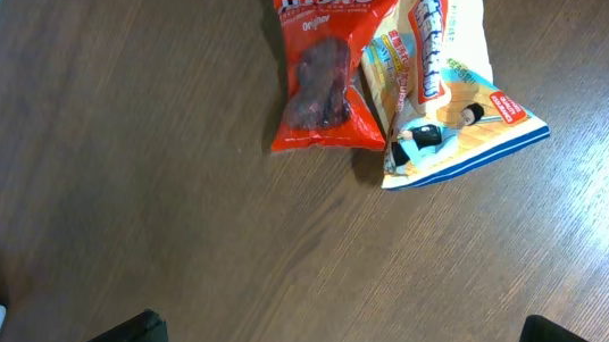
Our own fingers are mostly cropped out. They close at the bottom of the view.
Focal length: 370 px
[INFO] camera range to the red snack bag near (330, 23) (cm): 28.9
[INFO] required lateral move for the packet near (456, 125): right
[INFO] left/right shift for the red snack bag near (330, 23) (cm): left by 1.0
[INFO] vertical error from the gripper's centerline to the red snack bag near (330, 23), wrist view (cm): up by 7.6
[INFO] the packet near (456, 125) axial distance ahead of gripper (cm): 21.6
